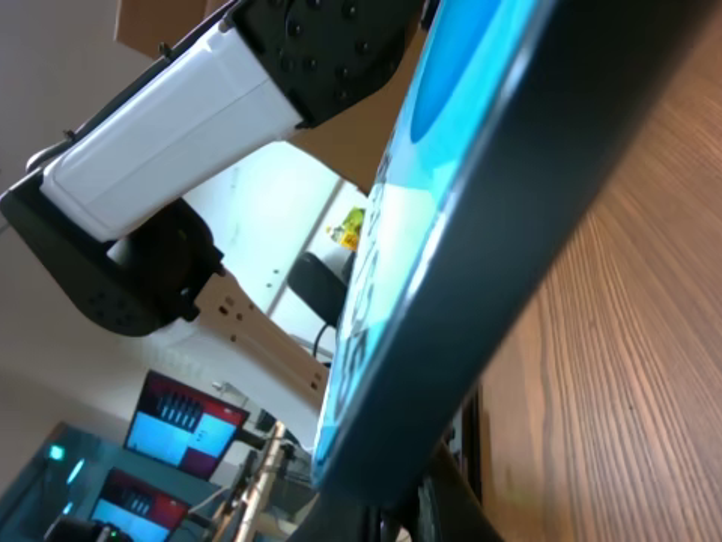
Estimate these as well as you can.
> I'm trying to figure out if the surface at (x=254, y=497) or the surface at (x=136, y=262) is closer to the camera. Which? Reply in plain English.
The surface at (x=254, y=497) and the surface at (x=136, y=262) differ in depth, and the closer of them is the surface at (x=136, y=262).
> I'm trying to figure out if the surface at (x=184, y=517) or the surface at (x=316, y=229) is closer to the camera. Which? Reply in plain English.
The surface at (x=184, y=517) and the surface at (x=316, y=229) differ in depth, and the closer of them is the surface at (x=184, y=517).
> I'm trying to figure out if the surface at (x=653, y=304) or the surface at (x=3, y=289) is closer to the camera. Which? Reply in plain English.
The surface at (x=653, y=304) and the surface at (x=3, y=289) differ in depth, and the closer of them is the surface at (x=653, y=304).
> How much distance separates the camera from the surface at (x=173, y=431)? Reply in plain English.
The distance between the lens and the surface at (x=173, y=431) is 177 centimetres.
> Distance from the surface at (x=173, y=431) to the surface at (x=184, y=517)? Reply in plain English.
The surface at (x=184, y=517) and the surface at (x=173, y=431) are 60 centimetres apart.
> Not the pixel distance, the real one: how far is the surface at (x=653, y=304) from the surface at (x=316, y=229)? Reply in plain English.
Measured point to point, the surface at (x=653, y=304) and the surface at (x=316, y=229) are 281 centimetres apart.
